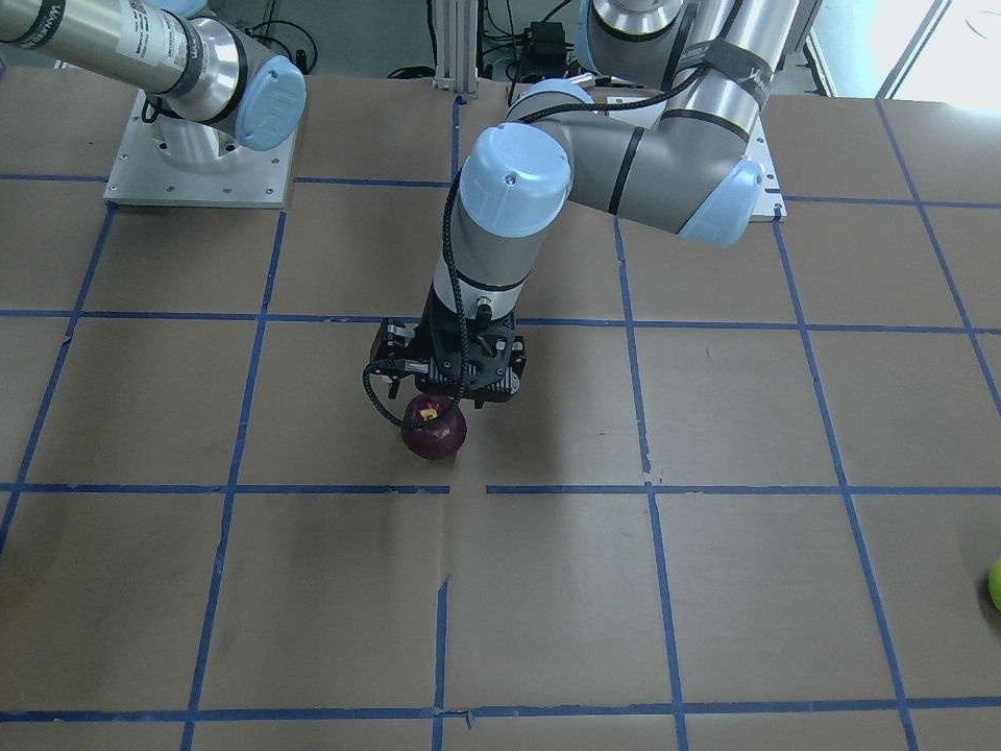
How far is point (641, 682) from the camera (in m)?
0.758
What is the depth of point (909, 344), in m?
0.988
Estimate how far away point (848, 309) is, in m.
1.008
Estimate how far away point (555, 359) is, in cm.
94.9
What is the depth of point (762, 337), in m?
0.984
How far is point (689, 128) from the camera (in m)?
0.576
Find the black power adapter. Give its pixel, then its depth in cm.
(541, 47), 223.1 cm
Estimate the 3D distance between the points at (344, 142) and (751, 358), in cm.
68.6
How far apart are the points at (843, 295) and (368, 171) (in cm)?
71.3
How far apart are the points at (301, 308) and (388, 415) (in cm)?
21.5
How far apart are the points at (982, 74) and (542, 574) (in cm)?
289.4
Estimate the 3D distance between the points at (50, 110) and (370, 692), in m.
1.017
